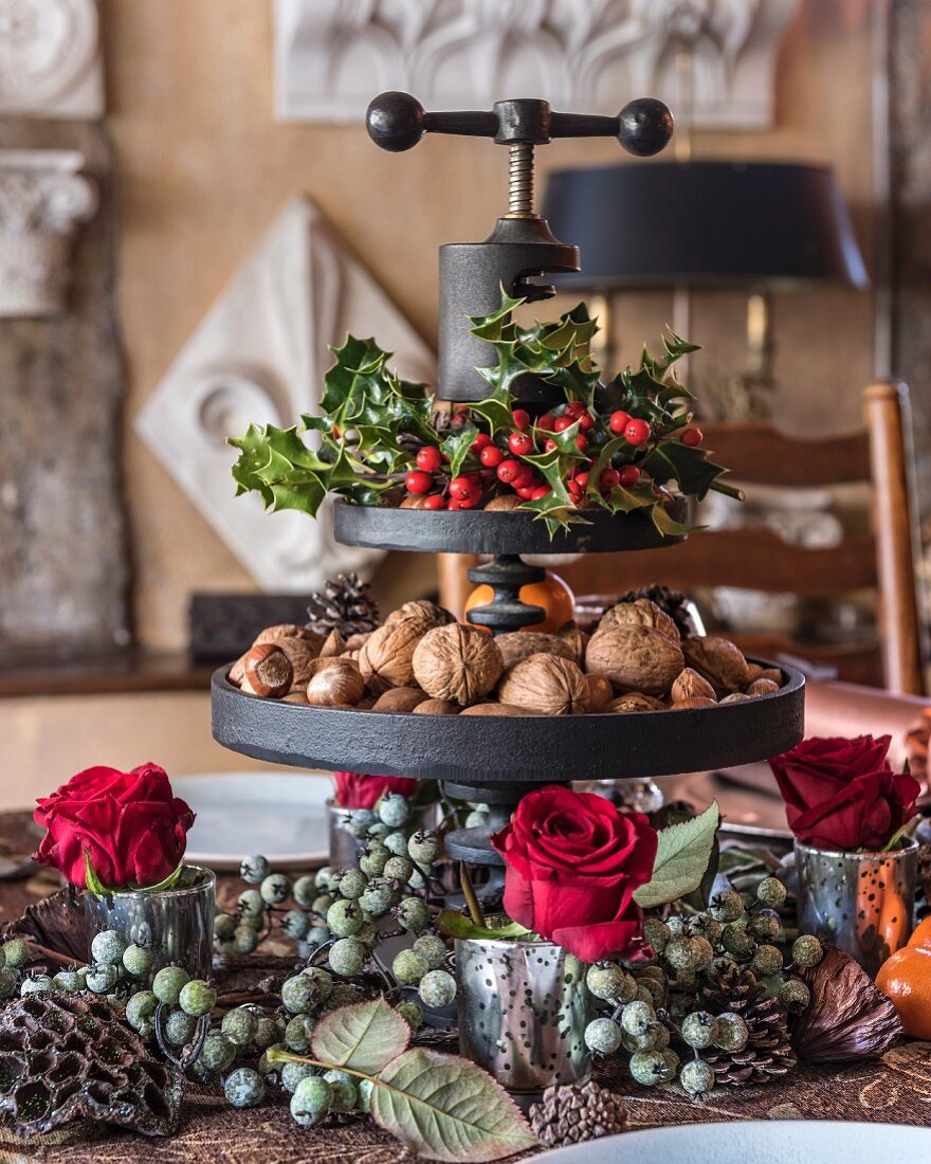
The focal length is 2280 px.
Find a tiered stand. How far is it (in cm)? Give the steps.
Pixel: (505, 740)
Opposite edges: (212, 684), (803, 702)
Size in the image = √((803 - 212)² + (702 - 684)²) = 591 px
Real size ≈ 26.1 cm
Distance = focal length · real size / size in the image = 2280 · 26.1 / 591 = 100.7 cm
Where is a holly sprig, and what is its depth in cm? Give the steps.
Pixel: (460, 472)
Opposite edges: (233, 443), (694, 426)
Size in the image = √((694 - 233)² + (443 - 426)²) = 461 px
Real size ≈ 21.8 cm
Distance = focal length · real size / size in the image = 2280 · 21.8 / 461 = 107.8 cm
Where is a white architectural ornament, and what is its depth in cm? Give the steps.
Pixel: (271, 386)
Opposite edges: (236, 555), (313, 205)
Size in the image = √((313 - 236)² + (555 - 205)²) = 358 px
Real size ≈ 41.3 cm
Distance = focal length · real size / size in the image = 2280 · 41.3 / 358 = 263.0 cm
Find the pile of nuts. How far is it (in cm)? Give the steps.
Pixel: (503, 668)
Opposite edges: (233, 668), (782, 677)
Size in the image = √((782 - 233)² + (677 - 668)²) = 549 px
Real size ≈ 25.5 cm
Distance = focal length · real size / size in the image = 2280 · 25.5 / 549 = 105.9 cm
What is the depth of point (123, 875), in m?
1.05
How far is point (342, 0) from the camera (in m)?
2.51
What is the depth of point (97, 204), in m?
2.56
